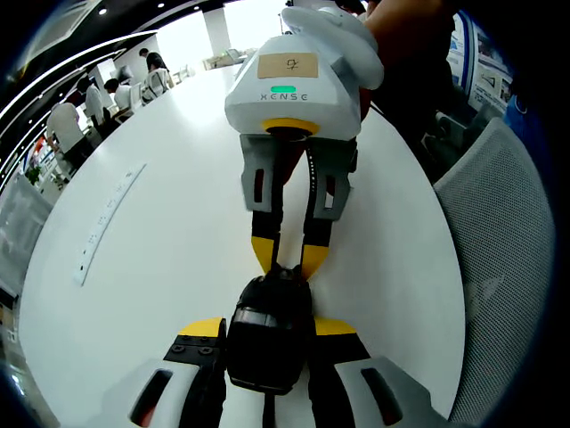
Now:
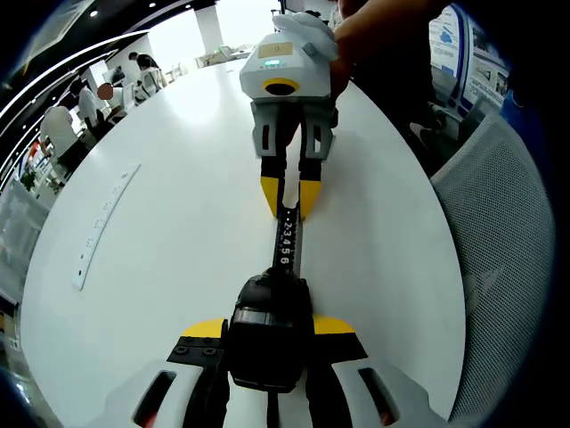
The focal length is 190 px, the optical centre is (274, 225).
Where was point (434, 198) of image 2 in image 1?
[434, 207]
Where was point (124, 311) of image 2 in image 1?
[124, 308]
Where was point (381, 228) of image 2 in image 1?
[381, 236]
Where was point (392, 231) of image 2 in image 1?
[392, 239]
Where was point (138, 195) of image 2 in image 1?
[142, 195]
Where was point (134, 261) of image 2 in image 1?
[136, 260]
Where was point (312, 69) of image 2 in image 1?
moved
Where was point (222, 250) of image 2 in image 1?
[223, 252]
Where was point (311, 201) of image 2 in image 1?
moved
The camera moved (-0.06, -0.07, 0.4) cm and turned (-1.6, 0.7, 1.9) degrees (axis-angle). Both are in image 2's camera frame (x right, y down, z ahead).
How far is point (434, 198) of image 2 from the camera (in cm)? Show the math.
In image 1: (434, 207)
Lens distortion: too large to triangulate
Depth by eye ≈ 20.6 cm
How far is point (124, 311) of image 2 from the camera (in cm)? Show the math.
In image 1: (124, 308)
Lens distortion: too large to triangulate
Depth by eye ≈ 16.6 cm
